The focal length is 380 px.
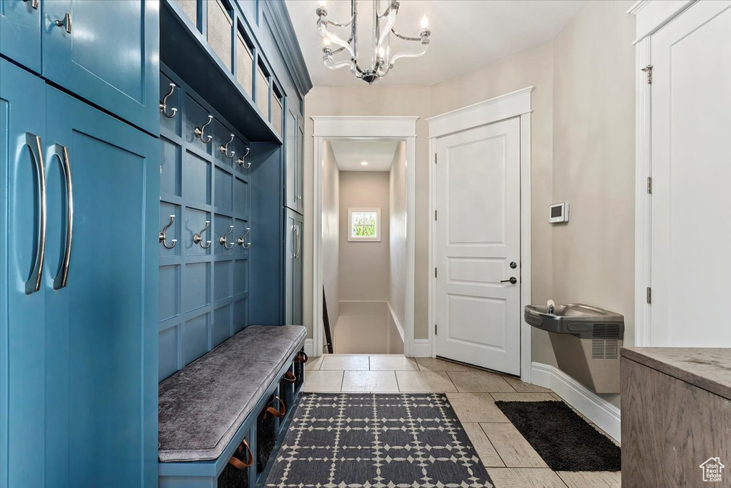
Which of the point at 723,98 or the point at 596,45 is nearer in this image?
the point at 723,98

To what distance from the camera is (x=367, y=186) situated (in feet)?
26.2

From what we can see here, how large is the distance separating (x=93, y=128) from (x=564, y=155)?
292cm

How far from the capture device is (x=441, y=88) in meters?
3.70

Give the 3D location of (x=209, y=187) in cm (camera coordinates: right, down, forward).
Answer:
(-80, -29, 194)

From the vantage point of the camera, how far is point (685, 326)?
1.72m

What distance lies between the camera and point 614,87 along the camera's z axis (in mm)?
2221

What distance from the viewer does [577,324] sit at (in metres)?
2.17

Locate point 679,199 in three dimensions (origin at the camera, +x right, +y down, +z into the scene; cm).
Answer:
(147, -21, 176)

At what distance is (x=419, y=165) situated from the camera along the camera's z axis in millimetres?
3771

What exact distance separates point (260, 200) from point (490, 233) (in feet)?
6.44

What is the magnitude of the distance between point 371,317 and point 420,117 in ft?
15.2

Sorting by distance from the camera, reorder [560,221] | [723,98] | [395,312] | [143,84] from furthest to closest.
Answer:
[395,312] → [560,221] → [723,98] → [143,84]

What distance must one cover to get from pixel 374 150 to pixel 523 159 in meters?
3.34

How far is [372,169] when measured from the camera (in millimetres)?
7844

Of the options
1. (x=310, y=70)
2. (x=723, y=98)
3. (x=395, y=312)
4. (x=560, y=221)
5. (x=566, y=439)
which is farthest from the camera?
(x=395, y=312)

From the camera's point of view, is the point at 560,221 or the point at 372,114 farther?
the point at 372,114

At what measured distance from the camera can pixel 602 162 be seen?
234cm

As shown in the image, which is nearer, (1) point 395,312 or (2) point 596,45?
(2) point 596,45

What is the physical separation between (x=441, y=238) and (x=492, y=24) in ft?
5.90

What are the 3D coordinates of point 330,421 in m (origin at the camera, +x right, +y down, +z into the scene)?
(-0.22, 1.11, 2.36)

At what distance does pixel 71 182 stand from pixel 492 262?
310cm

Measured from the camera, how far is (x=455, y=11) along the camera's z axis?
2.61 metres
